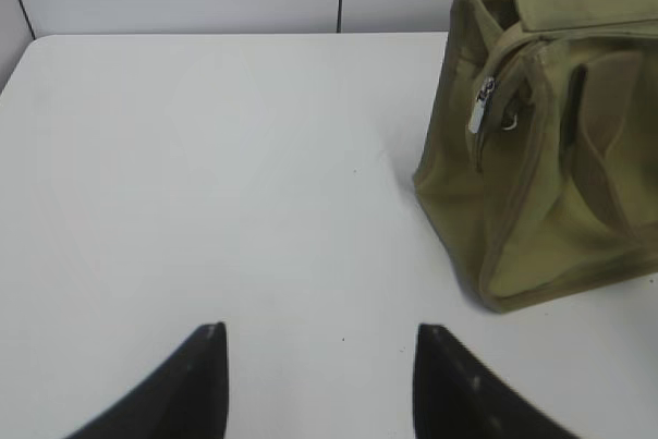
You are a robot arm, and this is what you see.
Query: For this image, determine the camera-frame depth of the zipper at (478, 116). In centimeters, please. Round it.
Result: 36 cm
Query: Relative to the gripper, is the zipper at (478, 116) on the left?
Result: nope
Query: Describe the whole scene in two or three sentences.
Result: An olive-green fabric bag with a metal zipper pull sits at the upper right of a mostly empty white surface. Two dark, blurry gripper fingers reach in from the bottom edge of the photo.
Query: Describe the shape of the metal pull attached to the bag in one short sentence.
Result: The metal pull is a small, narrow, elongated tab.
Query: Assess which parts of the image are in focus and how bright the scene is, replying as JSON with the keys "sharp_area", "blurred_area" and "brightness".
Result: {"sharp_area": "the bag and the tabletop", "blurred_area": "the gripper fingers at the bottom edge", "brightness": "well lit"}
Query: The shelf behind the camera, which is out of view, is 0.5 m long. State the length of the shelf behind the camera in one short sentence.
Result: The shelf behind the camera is 0.5 m long.
